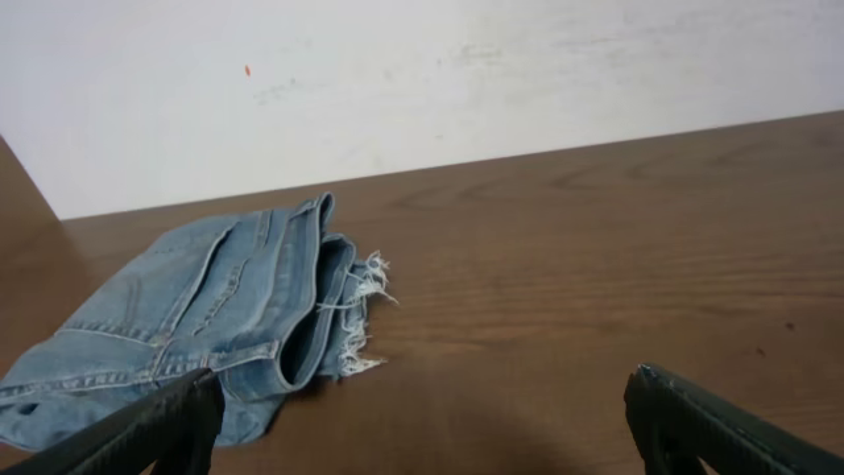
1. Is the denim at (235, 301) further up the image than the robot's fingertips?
yes
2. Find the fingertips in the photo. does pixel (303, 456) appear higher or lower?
lower
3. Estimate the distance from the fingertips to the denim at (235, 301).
271 mm
